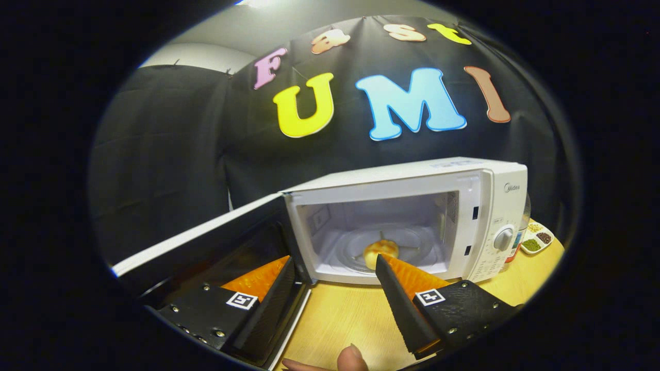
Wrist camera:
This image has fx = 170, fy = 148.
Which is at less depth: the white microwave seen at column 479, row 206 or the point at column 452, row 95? the white microwave seen at column 479, row 206
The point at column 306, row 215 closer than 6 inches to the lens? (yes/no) no
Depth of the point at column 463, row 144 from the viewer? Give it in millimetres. 409 millimetres
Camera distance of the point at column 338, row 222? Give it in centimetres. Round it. 47 centimetres
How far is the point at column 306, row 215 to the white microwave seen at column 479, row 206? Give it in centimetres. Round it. 28 centimetres
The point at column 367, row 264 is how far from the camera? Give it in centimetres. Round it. 30 centimetres
